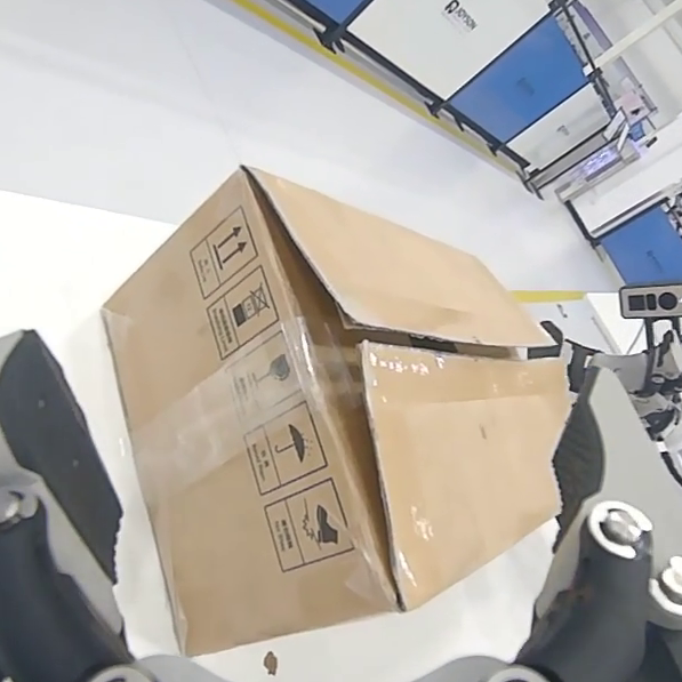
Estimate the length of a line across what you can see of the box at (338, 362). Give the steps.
Physical size: about 22.2 cm
Opposite edges: (300, 186), (392, 610)
Size in pixels = sqrt((392 - 300)^2 + (610 - 186)^2) = 434 px
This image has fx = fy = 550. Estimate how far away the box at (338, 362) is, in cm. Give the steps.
Depth = focal length * physical size / size in pixels = 550 * 22.2 / 434 = 28.1 cm
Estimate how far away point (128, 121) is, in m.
1.503
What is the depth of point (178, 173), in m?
1.560
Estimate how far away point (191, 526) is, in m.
0.318
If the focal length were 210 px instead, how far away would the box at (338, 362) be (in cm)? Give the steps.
Depth = focal length * physical size / size in pixels = 210 * 22.2 / 434 = 10.7 cm
